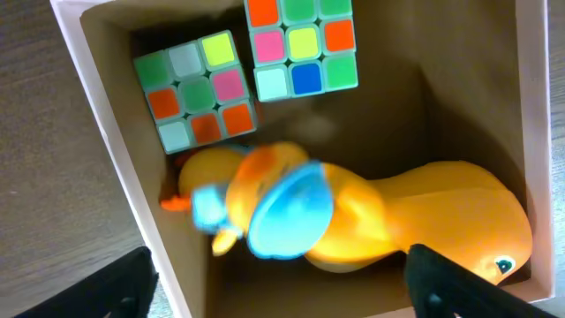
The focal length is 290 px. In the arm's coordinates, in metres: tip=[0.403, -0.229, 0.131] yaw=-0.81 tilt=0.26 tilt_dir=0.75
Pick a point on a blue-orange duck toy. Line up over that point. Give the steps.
Blue-orange duck toy: at (279, 199)
Spot straight below the gripper: (281, 211)
Error right in the image ≈ -0.002 m
Error up in the image ≈ 0.006 m
Image right, in the arm's axes = (cos(yaw), sin(yaw)) = (cos(-0.81), sin(-0.81)) = (0.689, -0.724)
Image up, in the arm's axes = (-sin(yaw), cos(yaw)) = (0.724, 0.689)
Move = error right × image right + error up × image up = -0.002 × (0.689, -0.724) + 0.006 × (0.724, 0.689) = (0.003, 0.006) m
Target = tip + move = (0.403, -0.229) + (0.003, 0.006) = (0.406, -0.223) m
Length of the move = √(0.003² + 0.006²) = 0.007 m
Lined up before moving (within 0.02 m)? 0.007 < 0.02, so yes
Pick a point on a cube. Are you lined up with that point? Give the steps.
Cube: at (197, 97)
Spot straight below the gripper: (281, 211)
Error right in the image ≈ -0.049 m
Error up in the image ≈ 0.053 m
Image right, in the arm's axes = (cos(yaw), sin(yaw)) = (cos(-0.81), sin(-0.81)) = (0.689, -0.724)
Image up, in the arm's axes = (-sin(yaw), cos(yaw)) = (0.724, 0.689)
Move = error right × image right + error up × image up = -0.049 × (0.689, -0.724) + 0.053 × (0.724, 0.689) = (0.005, 0.072) m
Target = tip + move = (0.403, -0.229) + (0.005, 0.072) = (0.408, -0.157) m
Length of the move = √(0.005² + 0.072²) = 0.072 m
Lined up (within 0.02 m)? 0.072 ≥ 0.02, so no
